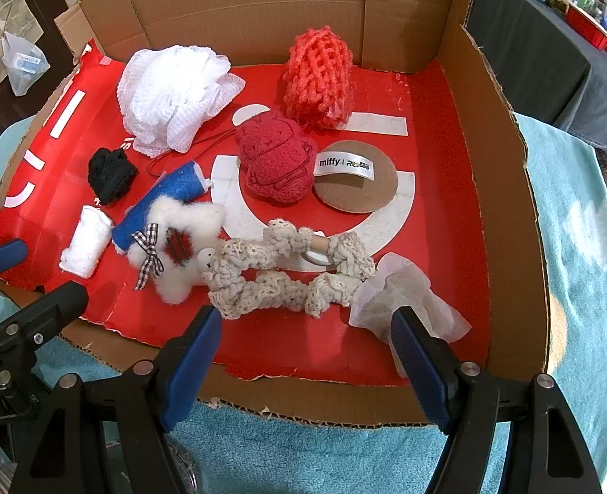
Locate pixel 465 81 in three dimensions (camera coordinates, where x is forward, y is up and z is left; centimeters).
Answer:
(14.3, 10.9, -10.9)

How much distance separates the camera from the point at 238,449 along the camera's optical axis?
0.416 feet

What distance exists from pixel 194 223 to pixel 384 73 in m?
0.210

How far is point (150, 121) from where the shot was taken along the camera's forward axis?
15.7cm

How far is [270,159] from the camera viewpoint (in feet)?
0.499

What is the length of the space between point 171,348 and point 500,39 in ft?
3.276

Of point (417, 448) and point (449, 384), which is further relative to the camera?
point (417, 448)

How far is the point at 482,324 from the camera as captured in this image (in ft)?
0.383

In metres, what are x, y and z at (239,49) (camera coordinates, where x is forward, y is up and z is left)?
(0.217, 0.186, 0.062)

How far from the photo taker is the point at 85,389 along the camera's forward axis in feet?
0.195

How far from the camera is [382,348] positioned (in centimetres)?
13.8

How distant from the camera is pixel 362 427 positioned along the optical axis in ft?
0.299

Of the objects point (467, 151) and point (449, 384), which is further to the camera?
point (467, 151)

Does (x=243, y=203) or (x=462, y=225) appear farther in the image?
(x=243, y=203)

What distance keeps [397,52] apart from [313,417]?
0.876ft

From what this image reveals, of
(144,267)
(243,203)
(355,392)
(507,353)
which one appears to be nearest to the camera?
(507,353)

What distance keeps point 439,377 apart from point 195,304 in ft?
0.427

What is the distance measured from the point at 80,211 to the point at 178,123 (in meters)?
0.122

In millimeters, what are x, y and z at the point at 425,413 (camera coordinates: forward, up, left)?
(71, -52, -38)

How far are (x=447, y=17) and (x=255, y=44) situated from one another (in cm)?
17.1

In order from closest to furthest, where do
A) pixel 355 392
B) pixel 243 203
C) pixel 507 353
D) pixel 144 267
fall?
pixel 507 353 < pixel 355 392 < pixel 144 267 < pixel 243 203

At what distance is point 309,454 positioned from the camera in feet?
0.408

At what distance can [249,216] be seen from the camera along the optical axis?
172mm
